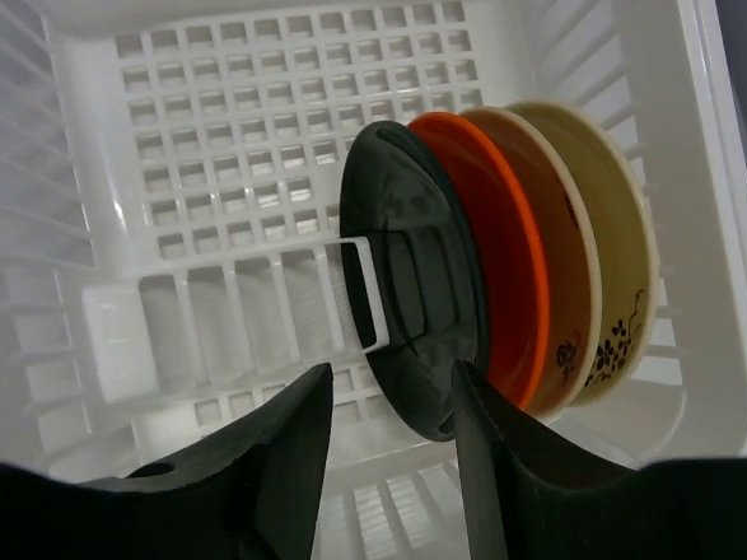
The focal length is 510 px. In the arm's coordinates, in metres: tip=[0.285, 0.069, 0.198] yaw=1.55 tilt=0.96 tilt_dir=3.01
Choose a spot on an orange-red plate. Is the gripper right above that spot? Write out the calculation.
Orange-red plate: at (509, 274)
Where the gripper would land: (360, 361)
Gap right in the picture ≈ 0.046 m
Gap up in the picture ≈ 0.034 m
Picture right, in the arm's axes = (cos(yaw), sin(yaw)) = (cos(1.55), sin(1.55)) = (0.021, 1.000)
Picture up, in the arm's axes = (-sin(yaw), cos(yaw)) = (-1.000, 0.021)
Move = gap right × picture right + gap up × picture up = 0.046 × (0.021, 1.000) + 0.034 × (-1.000, 0.021) = (-0.033, 0.047) m
Target = tip + move = (0.285, 0.069) + (-0.033, 0.047) = (0.252, 0.116) m
Distance to move = √((-0.033)² + 0.047²) = 0.057 m
Lined up (within 0.02 m)? 0.057 ≥ 0.02, so no
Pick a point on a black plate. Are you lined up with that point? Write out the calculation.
Black plate: at (420, 293)
Where the gripper would land: (360, 361)
Gap right in the picture ≈ 0.022 m
Gap up in the picture ≈ 0.031 m
Picture right, in the arm's axes = (cos(yaw), sin(yaw)) = (cos(1.55), sin(1.55)) = (0.021, 1.000)
Picture up, in the arm's axes = (-sin(yaw), cos(yaw)) = (-1.000, 0.021)
Move = gap right × picture right + gap up × picture up = 0.022 × (0.021, 1.000) + 0.031 × (-1.000, 0.021) = (-0.031, 0.023) m
Target = tip + move = (0.285, 0.069) + (-0.031, 0.023) = (0.254, 0.092) m
Distance to move = √((-0.031)² + 0.023²) = 0.039 m
Lined up (within 0.02 m)? 0.039 ≥ 0.02, so no
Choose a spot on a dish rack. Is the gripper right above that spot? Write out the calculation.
Dish rack: at (89, 166)
Where the gripper would land: (360, 361)
Gap right in the picture ≈ -0.150 m
Gap up in the picture ≈ 0.109 m
Picture right, in the arm's axes = (cos(yaw), sin(yaw)) = (cos(1.55), sin(1.55)) = (0.021, 1.000)
Picture up, in the arm's axes = (-sin(yaw), cos(yaw)) = (-1.000, 0.021)
Move = gap right × picture right + gap up × picture up = -0.150 × (0.021, 1.000) + 0.109 × (-1.000, 0.021) = (-0.112, -0.148) m
Target = tip + move = (0.285, 0.069) + (-0.112, -0.148) = (0.173, -0.079) m
Distance to move = √((-0.112)² + (-0.148)²) = 0.186 m
Lined up (within 0.02 m)? 0.186 ≥ 0.02, so no
